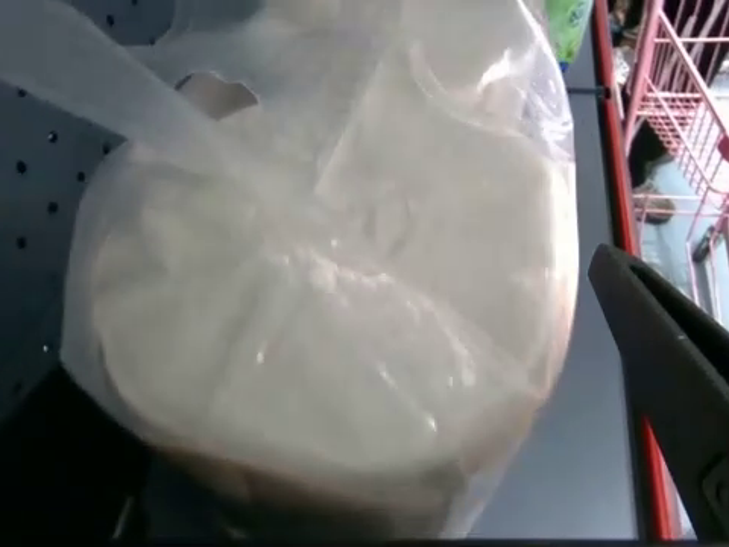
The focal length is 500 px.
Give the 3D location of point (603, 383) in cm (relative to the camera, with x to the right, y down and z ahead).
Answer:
(11.4, 5.3, 23.7)

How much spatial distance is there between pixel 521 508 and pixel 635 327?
0.136 metres

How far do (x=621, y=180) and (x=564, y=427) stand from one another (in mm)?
199

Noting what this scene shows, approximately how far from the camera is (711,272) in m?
1.359

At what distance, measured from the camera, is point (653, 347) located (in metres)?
0.098

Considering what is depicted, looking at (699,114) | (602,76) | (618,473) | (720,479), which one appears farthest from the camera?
(699,114)

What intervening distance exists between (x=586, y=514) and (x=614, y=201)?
0.205 metres

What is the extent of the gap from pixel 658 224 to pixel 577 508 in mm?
1575

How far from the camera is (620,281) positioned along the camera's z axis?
111mm

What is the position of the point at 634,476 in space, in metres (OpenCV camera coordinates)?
(0.119, 0.090, 0.219)

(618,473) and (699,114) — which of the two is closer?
(618,473)

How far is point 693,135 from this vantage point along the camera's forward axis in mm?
840

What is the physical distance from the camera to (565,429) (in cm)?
22.6

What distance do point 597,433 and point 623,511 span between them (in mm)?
33

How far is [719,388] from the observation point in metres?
0.081

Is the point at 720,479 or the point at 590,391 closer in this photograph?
the point at 720,479

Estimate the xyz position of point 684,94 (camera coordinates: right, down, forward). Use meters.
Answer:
(0.543, -0.303, 0.851)

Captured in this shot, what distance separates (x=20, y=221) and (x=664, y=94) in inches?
40.40

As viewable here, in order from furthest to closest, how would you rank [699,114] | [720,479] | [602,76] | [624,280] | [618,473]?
[699,114] > [602,76] > [618,473] > [624,280] > [720,479]

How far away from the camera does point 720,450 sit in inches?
3.14

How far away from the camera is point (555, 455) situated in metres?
0.219

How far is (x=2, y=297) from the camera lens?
233 millimetres

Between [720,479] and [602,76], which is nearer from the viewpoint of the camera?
[720,479]
